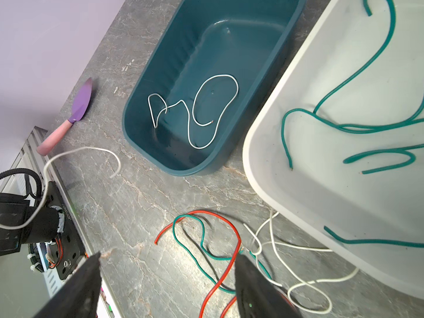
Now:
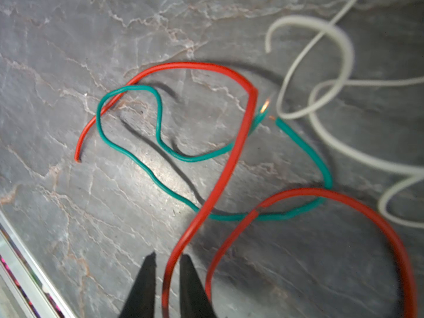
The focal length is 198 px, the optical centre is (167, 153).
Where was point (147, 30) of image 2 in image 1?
[200, 191]
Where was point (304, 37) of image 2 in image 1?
[264, 217]
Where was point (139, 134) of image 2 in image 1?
[191, 238]
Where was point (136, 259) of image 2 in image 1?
[181, 308]
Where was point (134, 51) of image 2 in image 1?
[193, 198]
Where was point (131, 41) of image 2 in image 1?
[192, 193]
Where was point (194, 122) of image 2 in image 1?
[218, 240]
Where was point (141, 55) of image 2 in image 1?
[196, 201]
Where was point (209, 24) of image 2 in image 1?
[227, 199]
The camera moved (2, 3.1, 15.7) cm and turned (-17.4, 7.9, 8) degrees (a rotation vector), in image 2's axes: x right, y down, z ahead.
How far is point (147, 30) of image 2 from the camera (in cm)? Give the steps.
Match in image 1: (200, 191)
Lens distortion: small, but non-square pixels can throw off triangulation
Estimated depth ≈ 11.8 cm
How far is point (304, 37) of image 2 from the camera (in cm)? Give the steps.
Match in image 1: (264, 217)
Lens distortion: small, but non-square pixels can throw off triangulation
Estimated depth ≈ 8.6 cm
